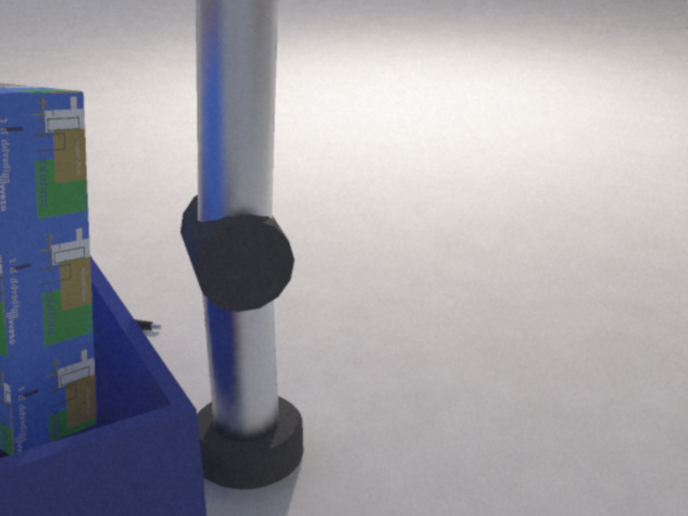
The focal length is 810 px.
By my estimate, the spot at pixel (434,152) is 138 cm from the camera.
By my estimate, the spot at pixel (357,126) is 152 cm from the camera.
By my estimate, the spot at pixel (362,159) is 135 cm from the camera.
